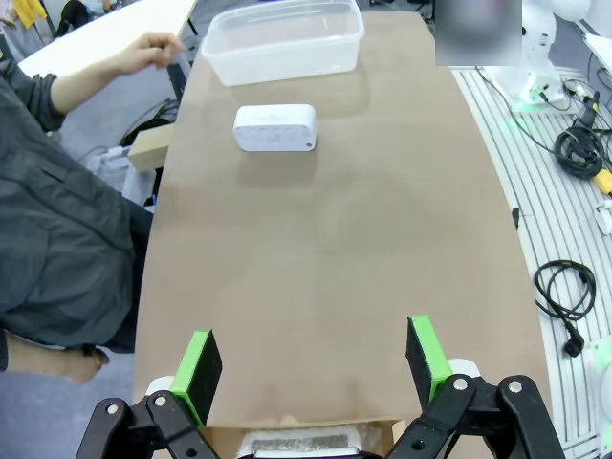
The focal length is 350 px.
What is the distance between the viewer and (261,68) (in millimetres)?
644

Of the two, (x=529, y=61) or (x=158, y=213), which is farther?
(x=529, y=61)

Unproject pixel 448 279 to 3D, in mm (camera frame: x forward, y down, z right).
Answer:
(461, 63, 195)

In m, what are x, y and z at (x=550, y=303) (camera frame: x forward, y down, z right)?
(0.524, 0.127, 0.444)

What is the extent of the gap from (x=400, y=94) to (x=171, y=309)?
56.7 cm

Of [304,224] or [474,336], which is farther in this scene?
[304,224]

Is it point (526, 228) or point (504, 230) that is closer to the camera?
point (504, 230)

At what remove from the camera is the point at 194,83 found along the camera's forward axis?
0.725 meters

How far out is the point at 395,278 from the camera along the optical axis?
18.58 inches

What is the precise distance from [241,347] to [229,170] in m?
0.303

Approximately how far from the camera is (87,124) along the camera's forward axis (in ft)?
7.210

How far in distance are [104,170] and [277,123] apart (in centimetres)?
180.4

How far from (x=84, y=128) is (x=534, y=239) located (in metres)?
2.805

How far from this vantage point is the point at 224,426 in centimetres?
37.4

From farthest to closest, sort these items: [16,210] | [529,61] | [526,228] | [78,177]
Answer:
[529,61] → [526,228] → [78,177] → [16,210]

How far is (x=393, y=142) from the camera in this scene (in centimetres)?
58.0

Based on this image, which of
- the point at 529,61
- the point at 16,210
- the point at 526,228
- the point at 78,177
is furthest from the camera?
the point at 529,61

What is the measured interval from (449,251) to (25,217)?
64.3cm

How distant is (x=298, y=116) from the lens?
53.4 centimetres

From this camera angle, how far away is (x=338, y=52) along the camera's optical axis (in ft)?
2.011

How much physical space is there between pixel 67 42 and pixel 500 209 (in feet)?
5.536

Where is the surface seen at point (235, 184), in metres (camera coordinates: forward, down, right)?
(0.575, -0.086, -0.124)

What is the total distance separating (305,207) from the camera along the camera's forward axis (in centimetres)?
54.0
